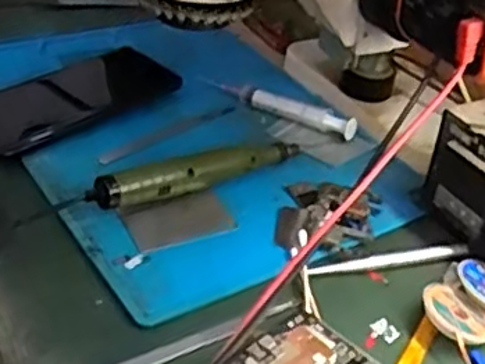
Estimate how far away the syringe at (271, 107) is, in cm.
63.1
